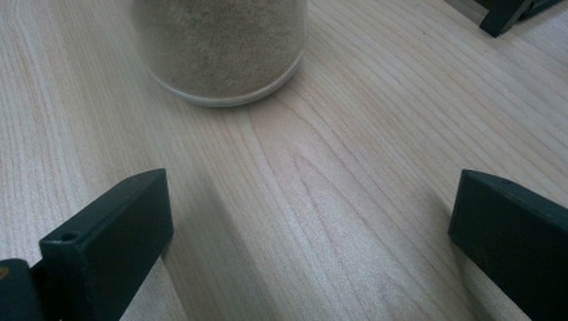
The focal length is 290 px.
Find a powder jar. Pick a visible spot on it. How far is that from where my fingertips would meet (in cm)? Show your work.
Where the fingertips would meet: pixel (306, 177), depth ≈ 11.2 cm
Powder jar: pixel (221, 50), depth ≈ 11.9 cm
Ahead = object depth - fingertip depth = 11.9 - 11.2 = 0.7 cm
Right of the fingertips ≈ -3.4 cm
Down from the fingertips ≈ -5.2 cm
Total distance = √(ahead² + right² + down²) = √(0.7² + (-3.4)² + (-5.2)²) = 6.3 cm
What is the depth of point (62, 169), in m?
0.135
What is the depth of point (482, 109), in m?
0.150
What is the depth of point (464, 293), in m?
0.109
